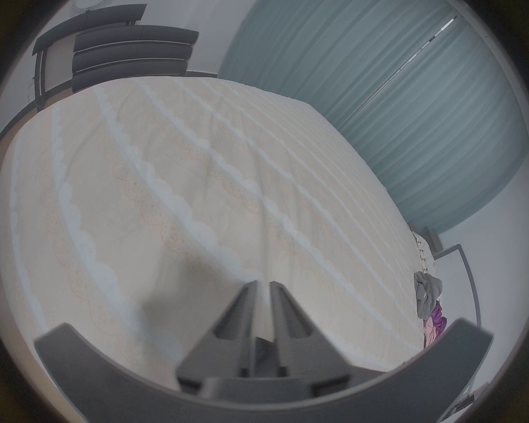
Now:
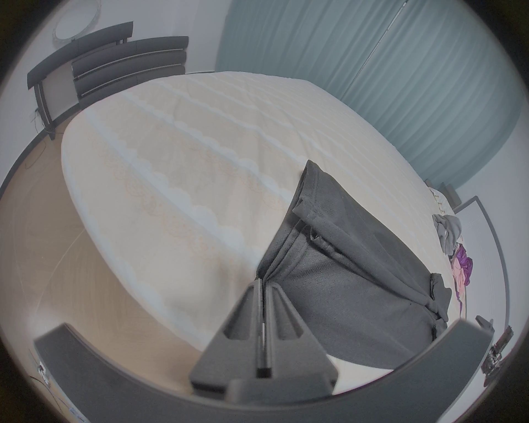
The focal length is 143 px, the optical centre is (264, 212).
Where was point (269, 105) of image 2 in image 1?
[236, 138]
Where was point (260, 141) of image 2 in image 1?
[171, 243]
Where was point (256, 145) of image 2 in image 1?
[160, 255]
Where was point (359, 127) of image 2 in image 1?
[354, 169]
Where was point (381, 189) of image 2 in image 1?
[367, 279]
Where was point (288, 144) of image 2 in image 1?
[231, 241]
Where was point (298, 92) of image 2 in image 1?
[293, 117]
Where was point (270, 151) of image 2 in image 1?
[185, 269]
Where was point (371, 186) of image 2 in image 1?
[355, 283]
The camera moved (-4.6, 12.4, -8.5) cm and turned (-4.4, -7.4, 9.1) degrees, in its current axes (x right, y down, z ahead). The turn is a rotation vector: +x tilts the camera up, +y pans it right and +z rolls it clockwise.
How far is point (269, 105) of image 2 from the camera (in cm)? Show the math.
In image 1: (236, 138)
Lens distortion: too large to triangulate
Estimated depth ≈ 27.8 cm
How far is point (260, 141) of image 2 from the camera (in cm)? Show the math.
In image 1: (171, 243)
Lens distortion: too large to triangulate
Estimated depth ≈ 18.8 cm
